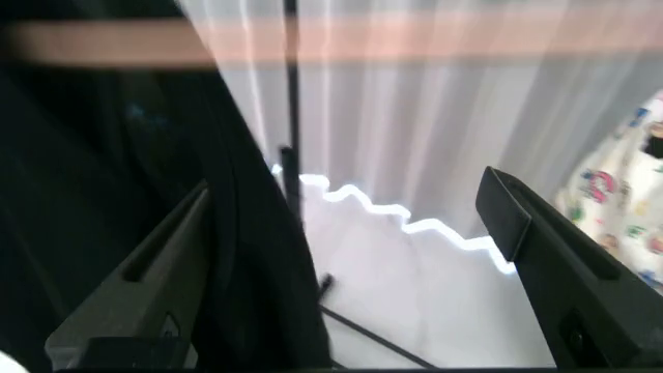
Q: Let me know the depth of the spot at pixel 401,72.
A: 101.9 centimeters
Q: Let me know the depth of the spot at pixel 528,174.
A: 103.7 centimeters
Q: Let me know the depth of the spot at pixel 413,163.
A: 122.0 centimeters
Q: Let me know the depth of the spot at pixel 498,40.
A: 83.7 centimeters
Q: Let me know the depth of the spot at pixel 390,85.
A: 106.6 centimeters
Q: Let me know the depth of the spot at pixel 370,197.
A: 145.0 centimeters
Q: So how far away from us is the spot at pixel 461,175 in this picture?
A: 115.7 centimeters
